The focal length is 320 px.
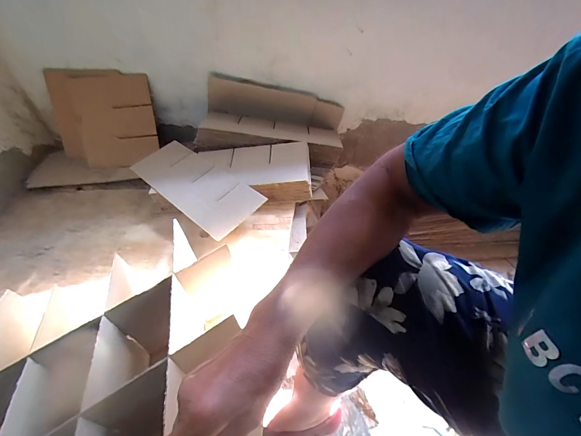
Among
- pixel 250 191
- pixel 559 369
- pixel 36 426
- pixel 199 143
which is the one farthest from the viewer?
pixel 199 143

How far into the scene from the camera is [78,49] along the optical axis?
758 millimetres

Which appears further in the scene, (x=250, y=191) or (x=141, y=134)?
(x=141, y=134)

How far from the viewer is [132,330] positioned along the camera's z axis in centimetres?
44.3

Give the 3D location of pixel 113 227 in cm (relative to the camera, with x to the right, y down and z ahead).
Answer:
(-38.9, 2.2, 70.1)

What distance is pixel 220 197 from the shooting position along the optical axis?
0.66 m

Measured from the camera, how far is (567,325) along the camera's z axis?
20.6 cm

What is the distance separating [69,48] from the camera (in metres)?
0.76

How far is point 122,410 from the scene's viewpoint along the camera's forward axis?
1.200 ft

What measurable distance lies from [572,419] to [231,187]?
59.3 centimetres

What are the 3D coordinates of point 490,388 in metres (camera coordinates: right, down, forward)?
(0.198, 0.169, 0.316)

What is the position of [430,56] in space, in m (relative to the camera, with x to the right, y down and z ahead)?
(0.246, -0.285, 0.562)

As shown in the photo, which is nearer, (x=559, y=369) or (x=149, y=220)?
(x=559, y=369)

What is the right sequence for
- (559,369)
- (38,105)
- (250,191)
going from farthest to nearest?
(38,105)
(250,191)
(559,369)

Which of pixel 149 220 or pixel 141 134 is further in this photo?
pixel 141 134

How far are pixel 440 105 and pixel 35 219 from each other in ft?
3.43

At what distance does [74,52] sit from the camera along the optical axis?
0.77 metres

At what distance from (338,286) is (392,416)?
0.53m

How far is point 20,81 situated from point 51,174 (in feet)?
0.77

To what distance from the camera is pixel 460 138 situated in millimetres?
253

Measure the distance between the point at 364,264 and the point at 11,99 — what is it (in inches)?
38.01

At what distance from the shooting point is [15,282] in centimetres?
62.6

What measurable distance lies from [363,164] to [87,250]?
76.4 centimetres
